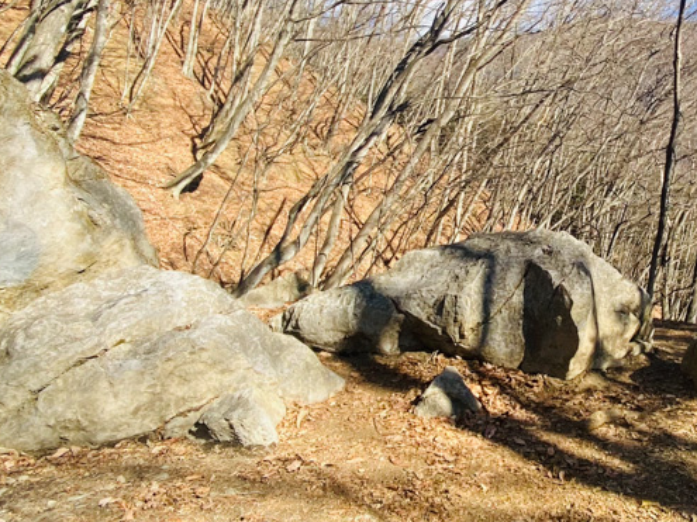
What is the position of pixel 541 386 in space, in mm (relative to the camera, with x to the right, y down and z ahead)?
(1277, 815, 5230)

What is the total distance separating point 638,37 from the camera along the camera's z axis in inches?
546

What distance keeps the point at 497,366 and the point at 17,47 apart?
5475 mm

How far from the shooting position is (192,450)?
172 inches

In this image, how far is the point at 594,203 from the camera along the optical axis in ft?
48.1

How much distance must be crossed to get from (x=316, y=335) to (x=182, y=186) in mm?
5513

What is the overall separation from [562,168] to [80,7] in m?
8.85

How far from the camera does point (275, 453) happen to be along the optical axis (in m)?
4.39

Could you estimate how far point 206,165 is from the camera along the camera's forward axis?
10425 millimetres

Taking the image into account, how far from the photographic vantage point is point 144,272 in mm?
4980

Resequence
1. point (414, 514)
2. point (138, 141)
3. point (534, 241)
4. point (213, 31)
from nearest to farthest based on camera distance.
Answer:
1. point (414, 514)
2. point (534, 241)
3. point (138, 141)
4. point (213, 31)

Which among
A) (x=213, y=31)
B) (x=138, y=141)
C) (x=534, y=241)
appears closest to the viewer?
(x=534, y=241)

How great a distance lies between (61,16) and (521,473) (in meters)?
5.35

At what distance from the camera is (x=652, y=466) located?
4213 millimetres

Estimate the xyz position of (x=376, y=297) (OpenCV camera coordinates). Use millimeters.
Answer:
(234, 240, 5728)

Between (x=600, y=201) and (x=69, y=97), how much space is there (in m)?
8.96

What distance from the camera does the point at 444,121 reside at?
9.44m

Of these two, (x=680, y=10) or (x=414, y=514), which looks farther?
(x=680, y=10)

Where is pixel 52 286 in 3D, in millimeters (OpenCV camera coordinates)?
(-1660, 119, 5313)

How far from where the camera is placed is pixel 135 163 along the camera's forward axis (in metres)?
11.8

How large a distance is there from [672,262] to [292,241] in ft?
35.6

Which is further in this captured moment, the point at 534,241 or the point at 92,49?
the point at 92,49

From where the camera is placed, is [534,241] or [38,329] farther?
[534,241]
